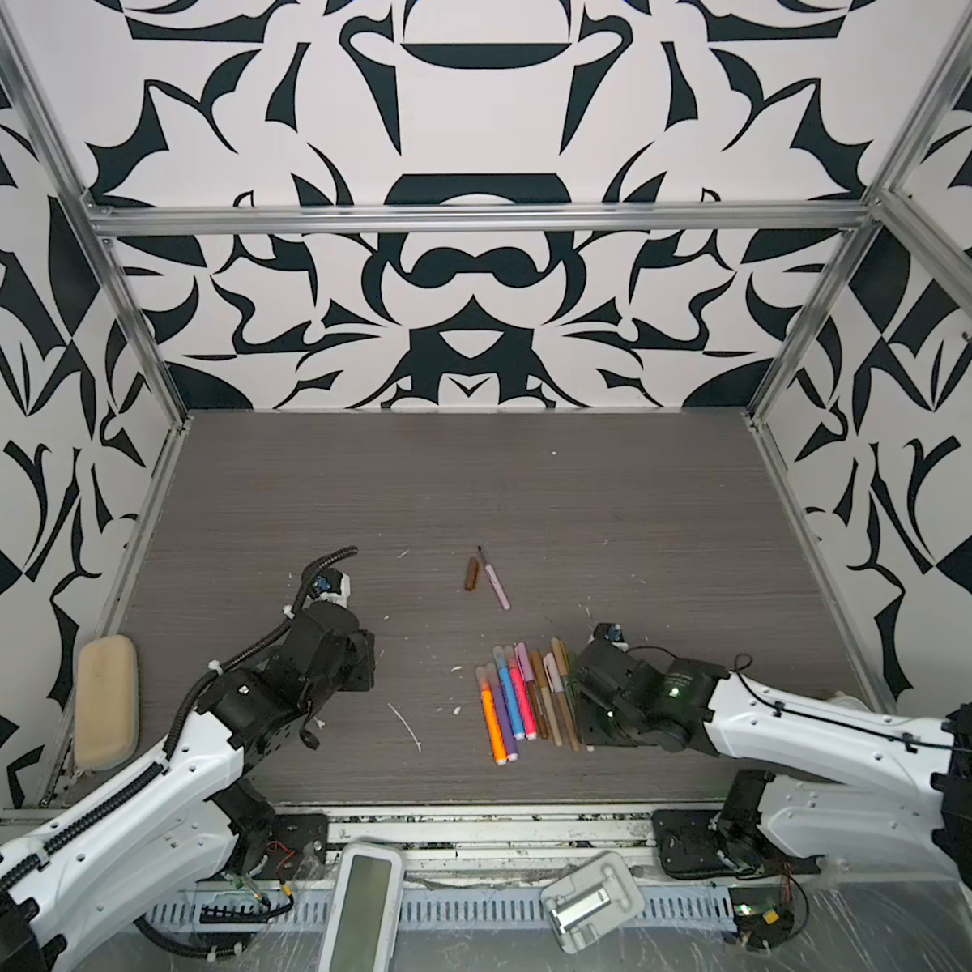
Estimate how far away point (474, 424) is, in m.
1.242
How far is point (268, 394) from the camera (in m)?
1.247
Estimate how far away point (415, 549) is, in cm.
103.0
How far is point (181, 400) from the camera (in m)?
1.251
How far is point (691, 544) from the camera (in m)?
1.036
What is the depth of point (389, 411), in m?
1.270
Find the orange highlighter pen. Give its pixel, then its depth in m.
(492, 722), 0.841 m
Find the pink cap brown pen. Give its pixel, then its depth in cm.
(526, 670), 88.9 cm
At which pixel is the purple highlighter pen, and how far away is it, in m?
(505, 722), 0.840 m
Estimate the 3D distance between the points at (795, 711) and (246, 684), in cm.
49.6
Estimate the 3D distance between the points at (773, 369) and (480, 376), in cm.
56.6
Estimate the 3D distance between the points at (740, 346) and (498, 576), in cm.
64.8
